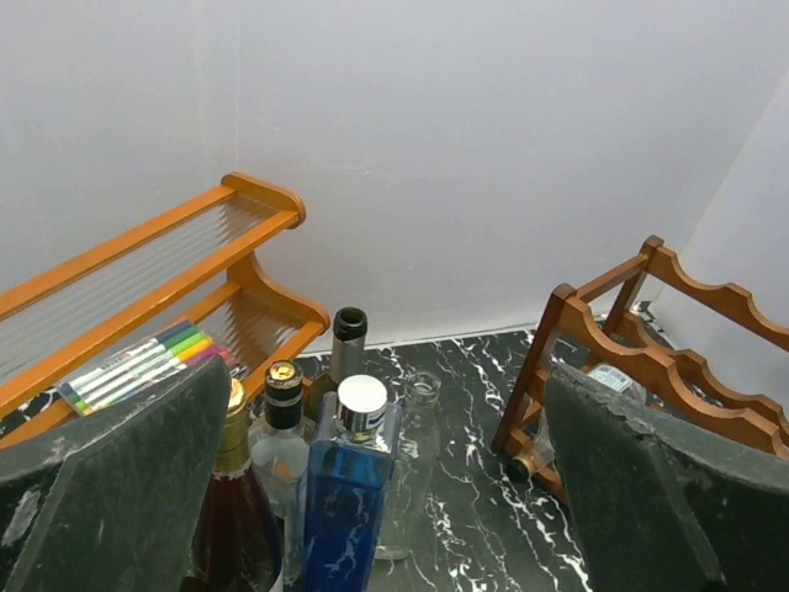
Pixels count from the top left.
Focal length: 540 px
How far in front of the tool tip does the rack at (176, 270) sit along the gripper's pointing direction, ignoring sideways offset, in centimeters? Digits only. 23.6
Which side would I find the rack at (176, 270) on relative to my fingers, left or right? left
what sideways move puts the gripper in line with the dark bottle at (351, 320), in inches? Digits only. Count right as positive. -1.2
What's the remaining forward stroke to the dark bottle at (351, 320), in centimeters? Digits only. 19.6
